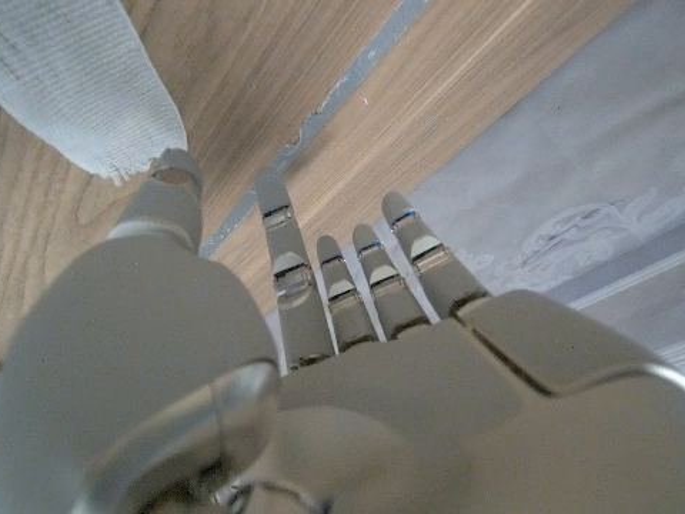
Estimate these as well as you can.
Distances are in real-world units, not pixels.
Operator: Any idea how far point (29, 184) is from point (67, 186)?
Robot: About 1.4 centimetres.
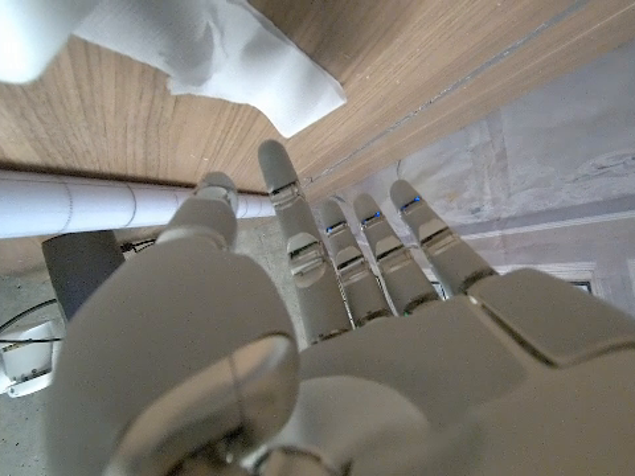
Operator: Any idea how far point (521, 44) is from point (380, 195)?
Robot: About 53.8 centimetres.
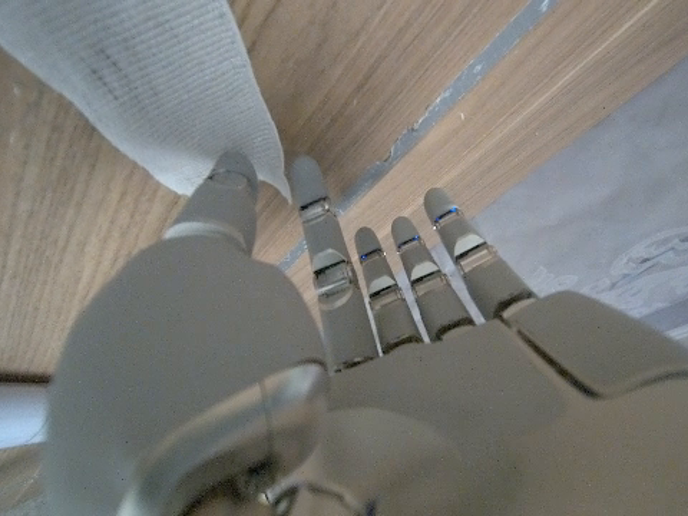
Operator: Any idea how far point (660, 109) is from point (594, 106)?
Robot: About 8.7 centimetres.
